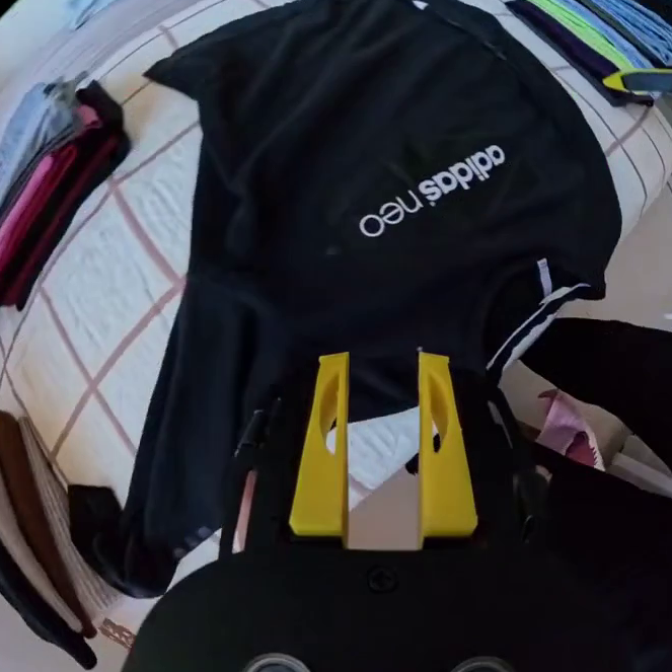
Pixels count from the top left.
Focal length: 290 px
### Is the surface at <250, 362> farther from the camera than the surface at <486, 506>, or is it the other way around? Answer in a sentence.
Of the pair the surface at <250, 362> and the surface at <486, 506>, the one farther out is the surface at <250, 362>.

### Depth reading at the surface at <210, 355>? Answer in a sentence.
Relative to the camera, the surface at <210, 355> sits at a depth of 25.3 cm.

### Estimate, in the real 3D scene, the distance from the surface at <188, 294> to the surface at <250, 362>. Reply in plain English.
Straight-line distance, the surface at <188, 294> to the surface at <250, 362>: 8.8 cm.

